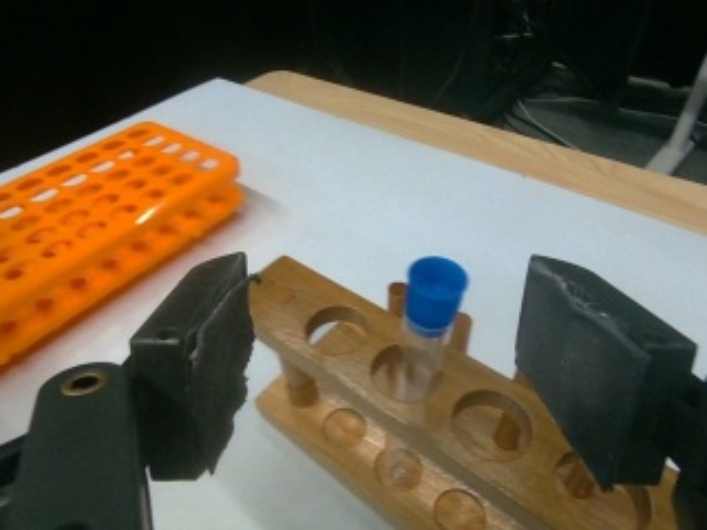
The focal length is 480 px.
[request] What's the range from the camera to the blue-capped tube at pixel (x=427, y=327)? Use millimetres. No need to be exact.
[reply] About 135 millimetres.
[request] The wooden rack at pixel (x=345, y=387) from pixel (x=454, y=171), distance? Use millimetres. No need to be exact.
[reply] About 282 millimetres.
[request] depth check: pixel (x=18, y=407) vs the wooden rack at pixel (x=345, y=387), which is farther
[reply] Pixel (x=18, y=407).
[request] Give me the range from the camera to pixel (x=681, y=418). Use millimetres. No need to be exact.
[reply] About 64 millimetres.
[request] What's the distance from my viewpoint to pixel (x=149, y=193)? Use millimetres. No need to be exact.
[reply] About 318 millimetres.
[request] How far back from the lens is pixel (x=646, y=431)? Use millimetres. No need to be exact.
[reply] About 68 millimetres.
